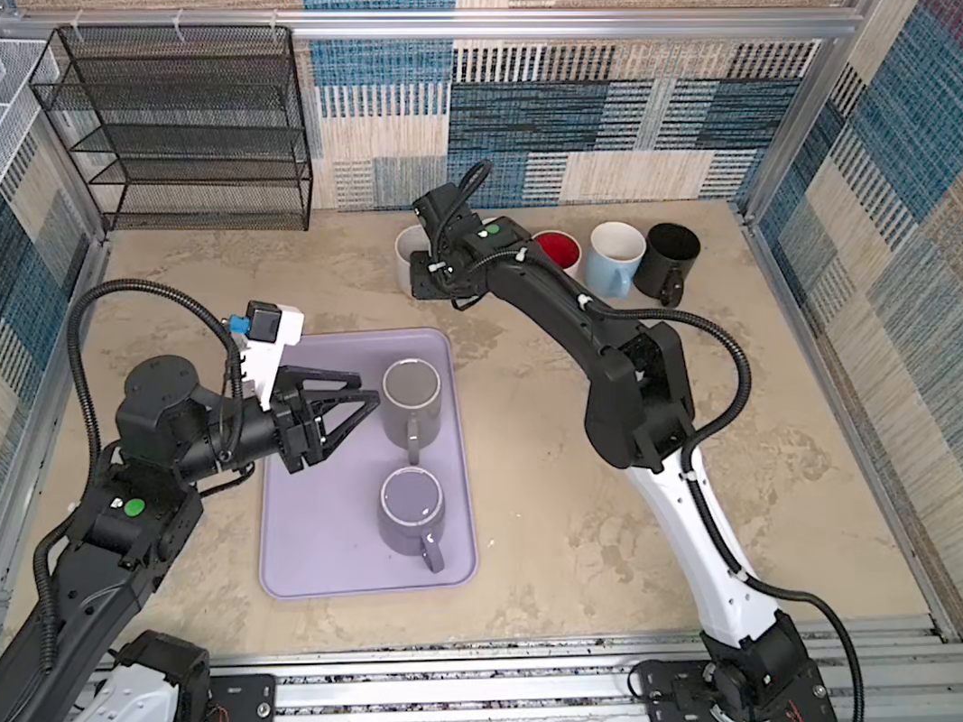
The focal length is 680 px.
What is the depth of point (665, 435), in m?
0.67
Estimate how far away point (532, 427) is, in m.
0.95
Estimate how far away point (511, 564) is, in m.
0.84
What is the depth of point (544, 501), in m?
0.91
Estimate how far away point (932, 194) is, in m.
0.85
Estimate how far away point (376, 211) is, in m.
1.26
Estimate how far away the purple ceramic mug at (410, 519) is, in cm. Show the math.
Physical size ≈ 7.9 cm
Edges: (376, 519), (444, 519)
Apparent size = 444 - 376 = 68 px
Distance from the camera = focal length * physical size / apparent size = 680 * 7.9 / 68 = 79.0 cm
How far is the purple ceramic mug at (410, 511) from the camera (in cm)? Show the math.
Physical size ≈ 10.5 cm
Edges: (410, 465), (410, 557)
Apparent size = 557 - 465 = 92 px
Distance from the camera = focal length * physical size / apparent size = 680 * 10.5 / 92 = 77.6 cm
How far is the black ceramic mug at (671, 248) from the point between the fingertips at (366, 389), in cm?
60.1
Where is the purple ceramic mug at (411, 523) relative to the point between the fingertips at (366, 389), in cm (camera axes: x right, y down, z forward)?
4.5, 17.5, 12.0
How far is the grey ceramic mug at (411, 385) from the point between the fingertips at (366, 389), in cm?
21.4
